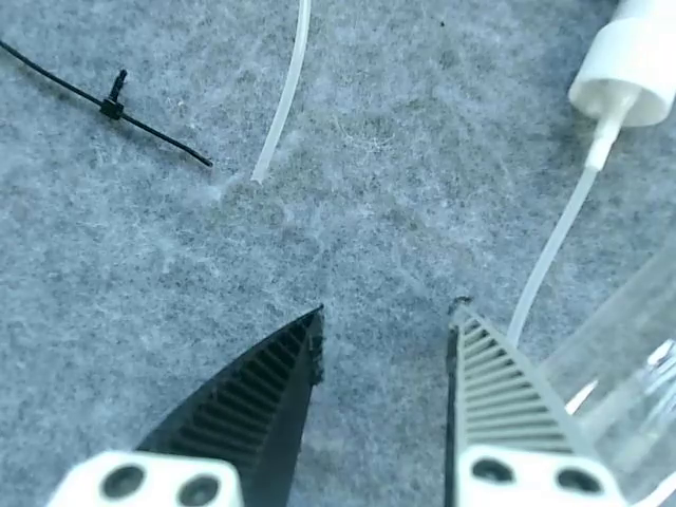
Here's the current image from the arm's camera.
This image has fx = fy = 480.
The depth of the surface at column 402, row 325 is 13 cm.
Looking through the camera, the surface at column 472, row 212 is about 13 cm away.
Straight-line distance, the surface at column 430, row 179 to the surface at column 240, row 330: 7 cm.
